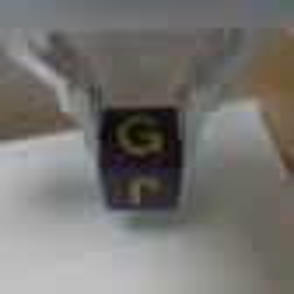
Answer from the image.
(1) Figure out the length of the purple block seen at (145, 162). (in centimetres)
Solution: 5.6 centimetres
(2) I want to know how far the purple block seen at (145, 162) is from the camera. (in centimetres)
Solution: 17.8 centimetres
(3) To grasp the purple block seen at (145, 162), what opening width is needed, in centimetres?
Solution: 3.9 centimetres
